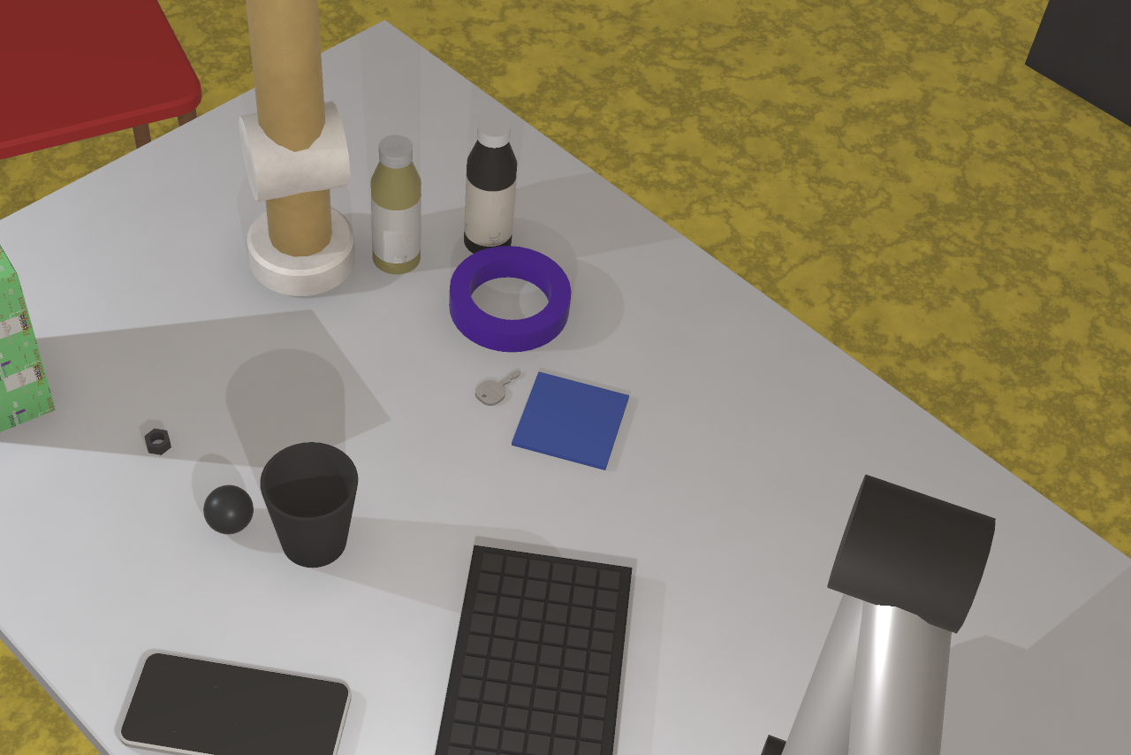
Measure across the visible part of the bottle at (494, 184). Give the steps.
Actual size ≈ 4.5 cm
Opposite edges: (465, 183), (515, 185)
Size in the image = √((515 − 465)² + (185 − 183)²) = 50 px
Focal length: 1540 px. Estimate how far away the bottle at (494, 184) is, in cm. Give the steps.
Depth = focal length × actual size / size in the image = 1540 × 4.5 / 50 = 138.6 cm
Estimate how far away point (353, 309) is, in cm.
141.9
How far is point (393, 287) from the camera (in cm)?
144.1
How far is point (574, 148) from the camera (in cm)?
289.9
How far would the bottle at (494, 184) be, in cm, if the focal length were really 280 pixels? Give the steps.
Depth = focal length × actual size / size in the image = 280 × 4.5 / 50 = 25.2 cm
